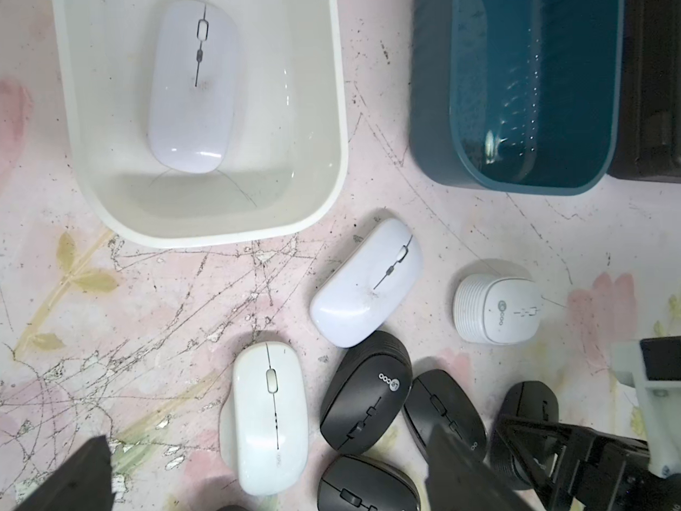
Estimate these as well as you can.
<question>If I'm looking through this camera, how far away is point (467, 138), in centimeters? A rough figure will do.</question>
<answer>It's roughly 36 centimeters from the lens.</answer>
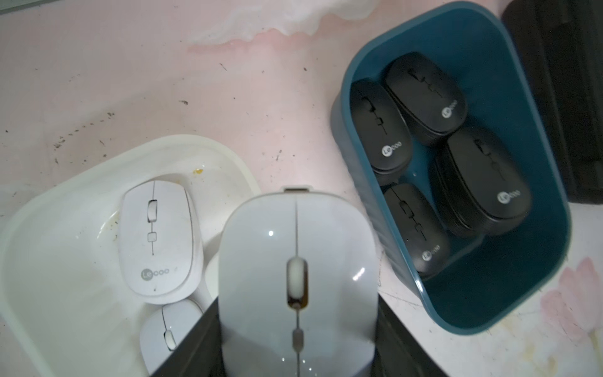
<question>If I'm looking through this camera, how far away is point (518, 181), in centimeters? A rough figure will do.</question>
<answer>It's roughly 19 centimeters from the lens.</answer>
